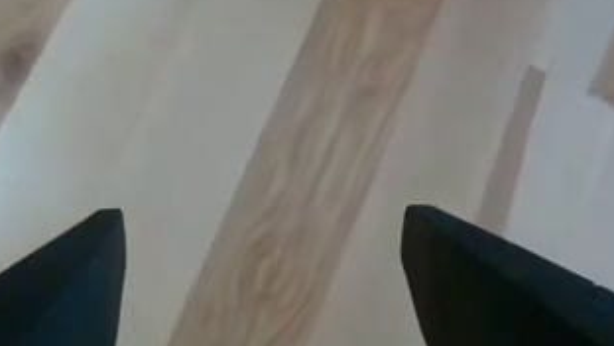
Q1. is the spot at pixel [24, 56] closer than 9.1 centimetres to the camera
A1. no

Q2. Judge whether the spot at pixel [61, 197] lies more than 10 centimetres away from the camera.
A2. yes

Q3. In this picture, how far from the camera is the spot at pixel [69, 301]? Spell it out.
A3. seven centimetres

Q4. Estimate the camera's range to the spot at pixel [416, 223]. Spell it out.
A4. eleven centimetres

Q5. Checking: how far is the spot at pixel [416, 223] from the spot at pixel [61, 197]? Spell it out.
A5. fifteen centimetres

Q6. Check which of the spot at pixel [2, 246] and the spot at pixel [542, 128] is farther from the camera.
A6. the spot at pixel [542, 128]

